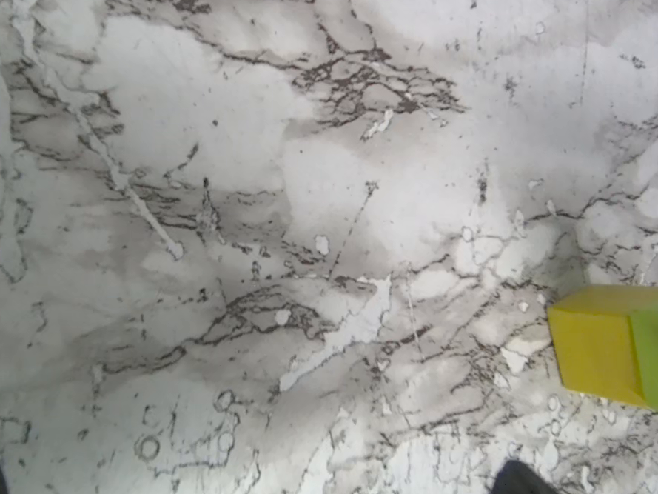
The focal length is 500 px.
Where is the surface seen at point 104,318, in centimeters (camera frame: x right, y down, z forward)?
(-5.6, 1.7, 11.8)

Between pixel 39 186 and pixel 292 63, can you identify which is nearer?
pixel 39 186

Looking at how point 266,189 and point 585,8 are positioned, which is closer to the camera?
point 266,189

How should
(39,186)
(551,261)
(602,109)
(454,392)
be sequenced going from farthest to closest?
1. (602,109)
2. (551,261)
3. (454,392)
4. (39,186)

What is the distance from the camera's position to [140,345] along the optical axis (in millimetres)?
123

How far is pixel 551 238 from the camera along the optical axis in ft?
0.68

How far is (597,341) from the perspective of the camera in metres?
0.19

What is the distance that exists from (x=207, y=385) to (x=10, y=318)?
2.04 inches

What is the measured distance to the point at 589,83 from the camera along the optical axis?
226 mm

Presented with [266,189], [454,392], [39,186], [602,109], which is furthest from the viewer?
[602,109]

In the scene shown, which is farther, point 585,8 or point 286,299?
point 585,8

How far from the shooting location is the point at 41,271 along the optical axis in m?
0.11

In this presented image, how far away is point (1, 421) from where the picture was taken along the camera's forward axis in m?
0.10

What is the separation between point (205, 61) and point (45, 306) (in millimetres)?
74

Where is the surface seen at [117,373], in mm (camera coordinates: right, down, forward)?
(-53, 30, 119)

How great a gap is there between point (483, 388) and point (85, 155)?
0.485 feet

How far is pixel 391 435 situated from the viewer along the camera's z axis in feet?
0.54

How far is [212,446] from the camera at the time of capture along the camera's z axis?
133 mm

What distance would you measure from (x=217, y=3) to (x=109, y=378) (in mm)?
100

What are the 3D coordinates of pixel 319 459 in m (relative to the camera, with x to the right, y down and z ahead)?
(-0.004, 0.057, 0.150)

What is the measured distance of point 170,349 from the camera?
127 millimetres

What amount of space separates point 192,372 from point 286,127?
7.1cm

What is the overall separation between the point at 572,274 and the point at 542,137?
2.02 inches
